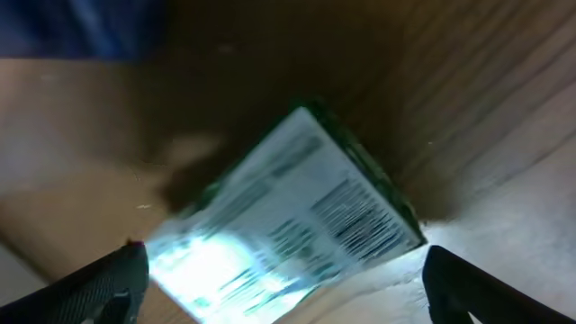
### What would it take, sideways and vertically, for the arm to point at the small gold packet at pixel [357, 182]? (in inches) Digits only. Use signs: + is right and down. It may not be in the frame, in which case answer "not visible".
not visible

